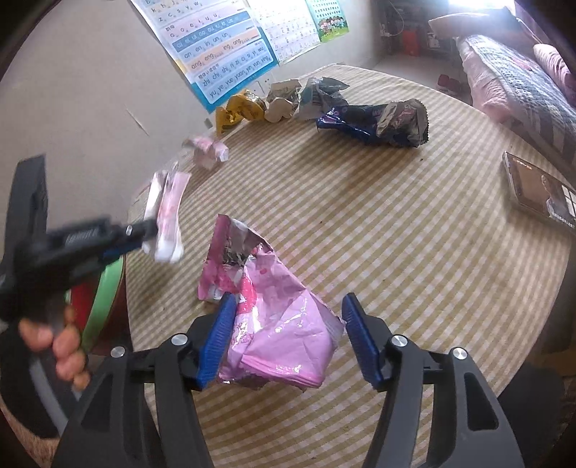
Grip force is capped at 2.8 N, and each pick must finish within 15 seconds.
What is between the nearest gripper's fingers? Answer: A crumpled pink wrapper
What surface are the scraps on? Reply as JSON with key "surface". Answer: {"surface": "light wood-grain table"}
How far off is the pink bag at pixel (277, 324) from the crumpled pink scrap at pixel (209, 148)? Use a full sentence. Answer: Measured point to point, the crumpled pink scrap at pixel (209, 148) and the pink bag at pixel (277, 324) are 10.0 inches apart.
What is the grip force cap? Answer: The grip force cap is 2.8 N.
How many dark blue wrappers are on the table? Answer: There is one dark blue wrapper on the table.
